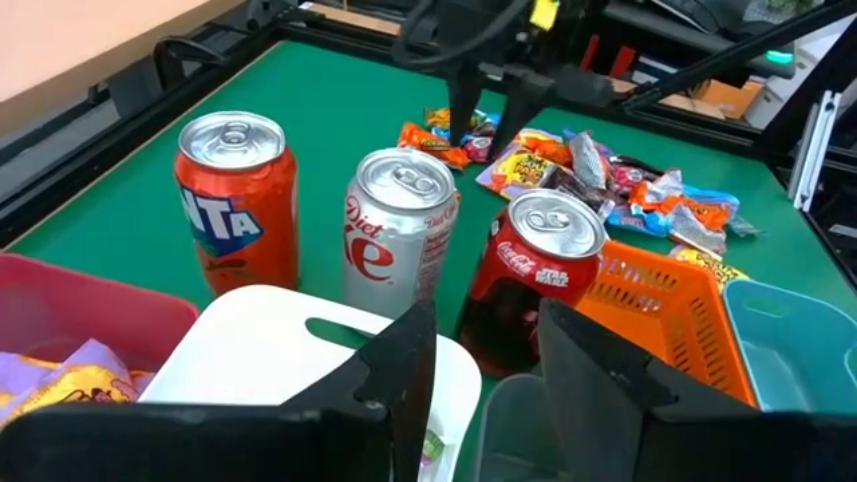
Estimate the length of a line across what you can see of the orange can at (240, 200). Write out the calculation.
Physical span ~ 6.1 cm
Opposite edges: (182, 206), (296, 196)
Span in pixels = sqrt((296 - 182)**2 + (206 - 196)**2) = 114 px
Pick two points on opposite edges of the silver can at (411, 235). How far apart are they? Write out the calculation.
Physical span ~ 5.9 cm
Opposite edges: (345, 217), (448, 246)
Span in pixels = sqrt((448 - 345)**2 + (246 - 217)**2) = 107 px
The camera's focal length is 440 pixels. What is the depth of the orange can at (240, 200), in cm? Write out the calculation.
Depth = focal length * physical span / span in pixels = 440 * 6.1 / 114 = 23.5 cm
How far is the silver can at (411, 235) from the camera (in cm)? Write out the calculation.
Depth = focal length * physical span / span in pixels = 440 * 5.9 / 107 = 24.3 cm
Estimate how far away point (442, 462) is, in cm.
22.3
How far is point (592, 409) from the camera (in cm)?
7.3
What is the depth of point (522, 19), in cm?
29.6
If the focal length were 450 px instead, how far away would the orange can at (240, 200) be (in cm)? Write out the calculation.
Depth = focal length * physical span / span in pixels = 450 * 6.1 / 114 = 24.1 cm
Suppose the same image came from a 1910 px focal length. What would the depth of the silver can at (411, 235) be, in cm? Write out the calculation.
Depth = focal length * physical span / span in pixels = 1910 * 5.9 / 107 = 105.3 cm
